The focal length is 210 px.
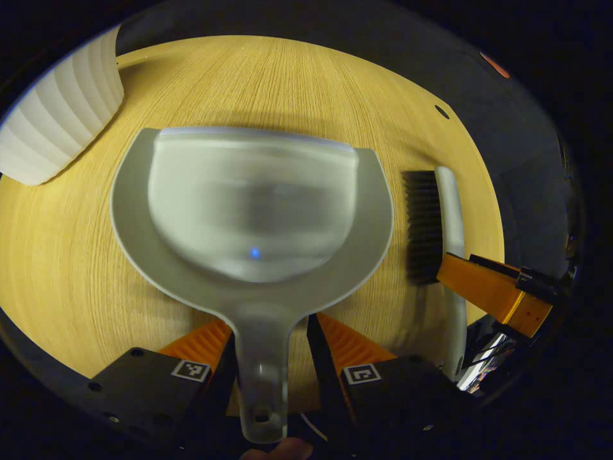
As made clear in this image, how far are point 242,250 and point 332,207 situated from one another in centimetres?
8.3

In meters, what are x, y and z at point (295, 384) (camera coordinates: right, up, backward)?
(-0.003, -0.160, -0.136)

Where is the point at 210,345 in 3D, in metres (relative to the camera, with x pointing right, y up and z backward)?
(-0.047, -0.068, -0.080)

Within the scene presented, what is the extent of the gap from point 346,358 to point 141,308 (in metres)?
0.159

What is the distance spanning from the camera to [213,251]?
0.137 meters

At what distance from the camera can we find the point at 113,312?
10.4 cm

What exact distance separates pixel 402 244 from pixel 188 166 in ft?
0.722

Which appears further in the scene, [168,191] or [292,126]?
[292,126]

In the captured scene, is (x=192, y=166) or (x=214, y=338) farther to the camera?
(x=192, y=166)

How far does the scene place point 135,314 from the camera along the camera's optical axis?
112mm

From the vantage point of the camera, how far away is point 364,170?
171mm

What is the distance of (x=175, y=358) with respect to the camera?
5.7 centimetres

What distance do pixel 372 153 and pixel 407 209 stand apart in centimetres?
8.8

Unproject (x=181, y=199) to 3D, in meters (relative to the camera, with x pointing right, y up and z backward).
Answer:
(-0.095, 0.028, -0.135)

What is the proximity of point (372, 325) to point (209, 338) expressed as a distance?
150 mm

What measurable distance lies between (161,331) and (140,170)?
5.98 inches

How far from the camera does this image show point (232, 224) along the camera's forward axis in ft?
0.477

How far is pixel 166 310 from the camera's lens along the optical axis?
12.3 centimetres

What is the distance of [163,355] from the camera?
0.184 ft

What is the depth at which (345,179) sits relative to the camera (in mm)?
176

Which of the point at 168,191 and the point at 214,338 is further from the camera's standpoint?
the point at 168,191
